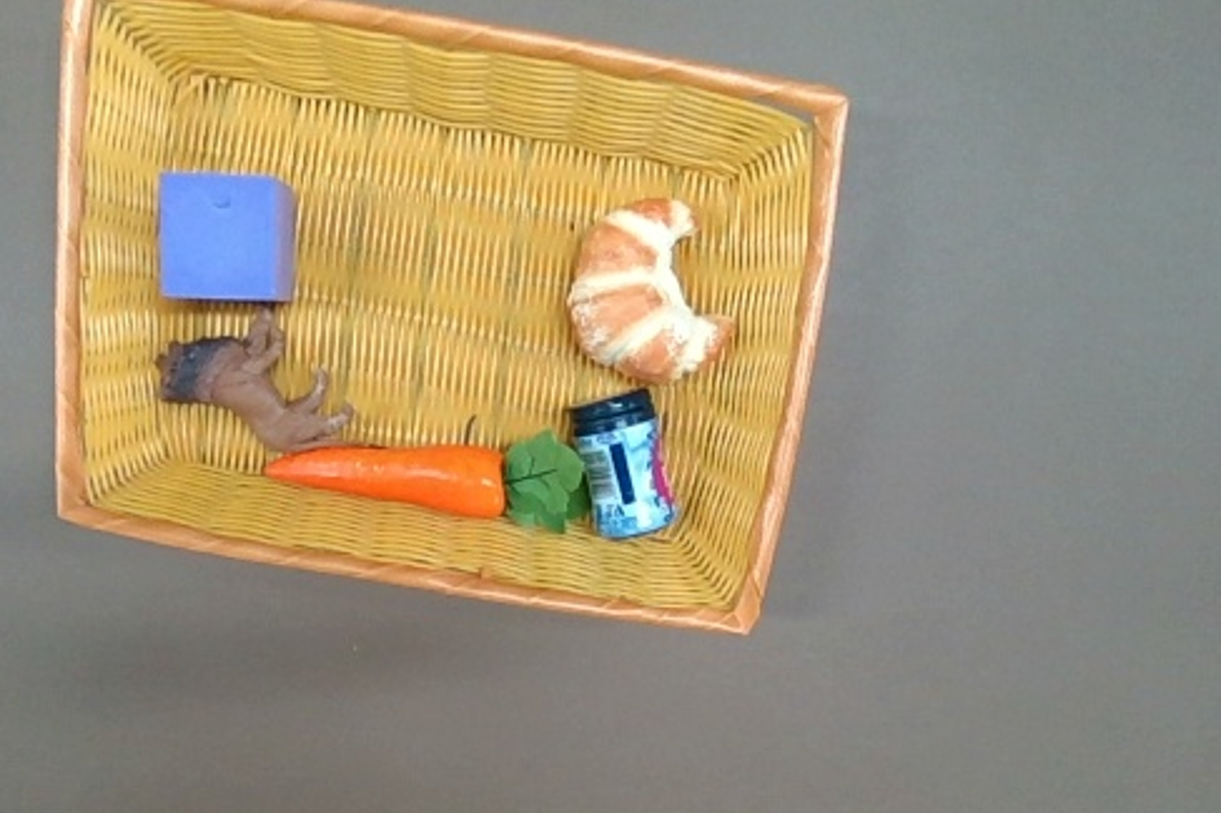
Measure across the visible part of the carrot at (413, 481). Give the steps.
Physical size: about 13.0 cm
Opposite edges: (284, 481), (502, 481)
Size in the image = 502 - 284 = 218 px
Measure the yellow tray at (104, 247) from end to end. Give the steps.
Physical size: about 39.3 cm
Opposite edges: (58, 241), (810, 367)
Size in the image = sqrt((810 - 58)^2 + (367 - 241)^2) = 762 px
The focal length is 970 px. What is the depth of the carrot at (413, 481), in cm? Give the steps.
Depth = focal length * physical size / size in the image = 970 * 13.0 / 218 = 57.8 cm
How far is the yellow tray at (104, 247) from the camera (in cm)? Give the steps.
Depth = focal length * physical size / size in the image = 970 * 39.3 / 762 = 50.0 cm
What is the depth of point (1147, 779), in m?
0.615
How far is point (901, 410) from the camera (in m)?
0.572
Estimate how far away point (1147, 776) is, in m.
0.615
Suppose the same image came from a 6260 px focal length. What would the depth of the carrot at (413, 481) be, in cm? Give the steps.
Depth = focal length * physical size / size in the image = 6260 * 13.0 / 218 = 373.3 cm
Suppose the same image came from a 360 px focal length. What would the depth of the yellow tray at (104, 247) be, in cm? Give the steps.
Depth = focal length * physical size / size in the image = 360 * 39.3 / 762 = 18.6 cm
